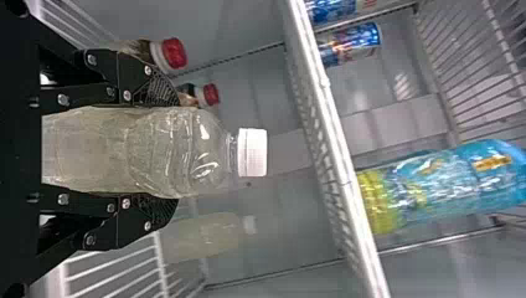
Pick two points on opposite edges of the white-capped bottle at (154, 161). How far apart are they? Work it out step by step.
Physical span: about 4.7 cm
Edge pixels: (154, 108), (154, 194)
Span in pixels = 194 - 108 = 86 px
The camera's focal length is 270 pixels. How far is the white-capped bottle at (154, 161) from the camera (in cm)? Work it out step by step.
Depth = focal length * physical span / span in pixels = 270 * 4.7 / 86 = 14.8 cm
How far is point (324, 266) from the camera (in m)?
0.501
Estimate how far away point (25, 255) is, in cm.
8.3
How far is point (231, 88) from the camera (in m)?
0.634
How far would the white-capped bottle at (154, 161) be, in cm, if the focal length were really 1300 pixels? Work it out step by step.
Depth = focal length * physical span / span in pixels = 1300 * 4.7 / 86 = 71.0 cm
